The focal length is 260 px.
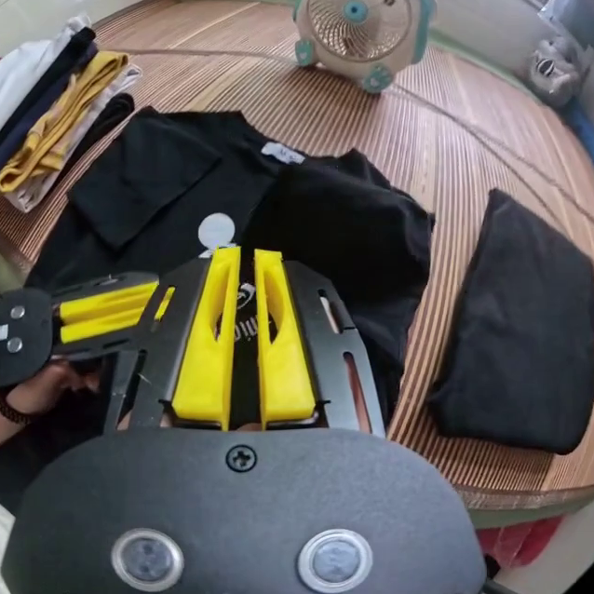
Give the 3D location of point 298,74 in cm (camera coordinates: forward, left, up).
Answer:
(49.0, -2.6, 53.4)

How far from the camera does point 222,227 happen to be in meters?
0.348

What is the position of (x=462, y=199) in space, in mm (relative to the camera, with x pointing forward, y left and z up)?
(409, -308, 162)

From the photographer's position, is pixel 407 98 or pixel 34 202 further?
pixel 407 98

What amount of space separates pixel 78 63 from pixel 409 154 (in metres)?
0.637

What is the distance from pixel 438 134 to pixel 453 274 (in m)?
0.345

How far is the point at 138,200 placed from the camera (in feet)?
1.091

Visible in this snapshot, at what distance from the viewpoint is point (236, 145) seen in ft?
1.247

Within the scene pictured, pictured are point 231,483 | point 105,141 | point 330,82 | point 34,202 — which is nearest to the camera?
point 231,483

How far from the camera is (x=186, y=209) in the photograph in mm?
348

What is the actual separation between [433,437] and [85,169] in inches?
27.83

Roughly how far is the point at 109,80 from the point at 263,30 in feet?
2.130

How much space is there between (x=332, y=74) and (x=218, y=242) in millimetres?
555

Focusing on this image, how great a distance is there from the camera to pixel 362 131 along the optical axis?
0.440m

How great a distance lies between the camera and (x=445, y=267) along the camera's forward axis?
14.19 inches

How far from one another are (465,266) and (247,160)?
0.386 meters

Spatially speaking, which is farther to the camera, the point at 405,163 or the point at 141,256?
the point at 405,163

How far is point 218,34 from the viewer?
563mm

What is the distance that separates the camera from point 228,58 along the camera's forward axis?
0.498m

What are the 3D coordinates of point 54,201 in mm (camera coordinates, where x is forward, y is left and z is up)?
(319, 442, 165)

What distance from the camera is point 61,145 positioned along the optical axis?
0.864ft

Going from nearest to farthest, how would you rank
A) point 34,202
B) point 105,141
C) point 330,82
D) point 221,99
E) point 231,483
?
point 231,483 < point 34,202 < point 105,141 < point 221,99 < point 330,82

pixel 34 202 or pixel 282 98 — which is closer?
pixel 34 202
